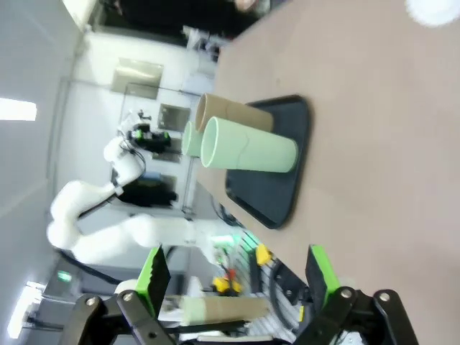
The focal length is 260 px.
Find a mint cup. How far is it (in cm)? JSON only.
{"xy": [232, 145], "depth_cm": 40.7}
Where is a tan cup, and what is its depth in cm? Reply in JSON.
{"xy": [211, 106], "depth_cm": 49.6}
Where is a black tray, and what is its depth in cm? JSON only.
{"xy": [266, 194], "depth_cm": 55.0}
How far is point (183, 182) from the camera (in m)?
4.285
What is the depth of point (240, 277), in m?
0.927
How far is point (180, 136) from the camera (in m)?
4.189
